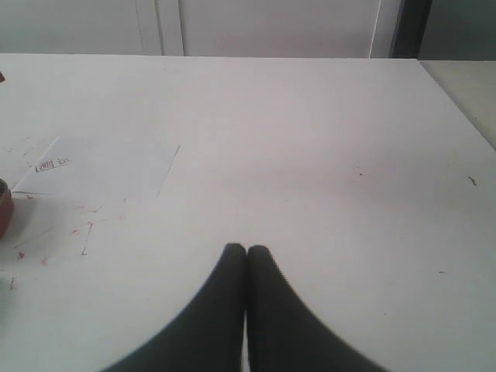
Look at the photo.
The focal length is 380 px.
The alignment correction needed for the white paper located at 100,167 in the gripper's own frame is 0.169 metres to the left and 0.082 metres down.
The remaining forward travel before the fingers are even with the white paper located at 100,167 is 0.326 metres.
